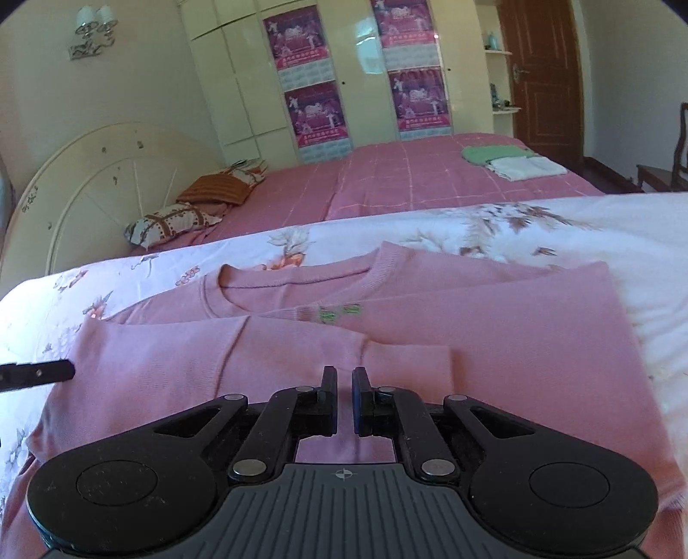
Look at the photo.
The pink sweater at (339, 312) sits 0.23 m from the camera.
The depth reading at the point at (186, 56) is 1.57 m.
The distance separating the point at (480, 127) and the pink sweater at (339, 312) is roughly 2.31 m.
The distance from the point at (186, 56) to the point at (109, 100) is 0.93 m.
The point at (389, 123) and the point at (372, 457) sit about 2.27 m from each other.
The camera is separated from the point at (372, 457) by 0.13 m.
